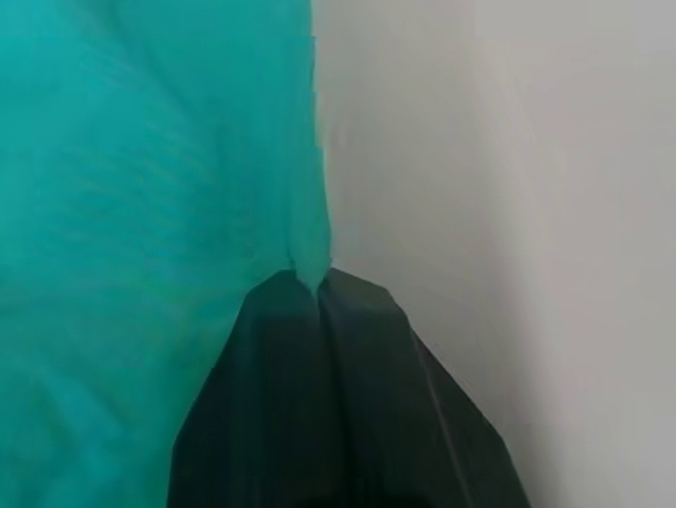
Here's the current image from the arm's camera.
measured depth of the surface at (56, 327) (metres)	0.099
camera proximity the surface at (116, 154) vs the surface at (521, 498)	surface at (521, 498)
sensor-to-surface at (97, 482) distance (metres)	0.085
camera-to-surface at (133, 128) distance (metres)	0.109
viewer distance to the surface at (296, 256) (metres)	0.093
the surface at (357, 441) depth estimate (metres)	0.064
